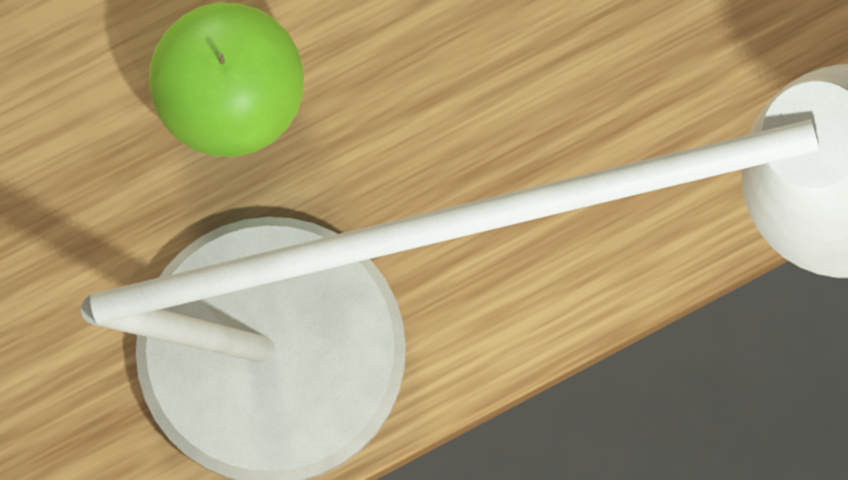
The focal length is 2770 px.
Find how much deeper the spot at (103, 352) is than the spot at (838, 97) in this image. Use m. 0.23 metres
Find how much deeper the spot at (57, 355) is than the spot at (209, 295) in this image. Use m. 0.20 metres
how far is the spot at (330, 319) from the spot at (103, 352) in real life
Use m. 0.11 metres
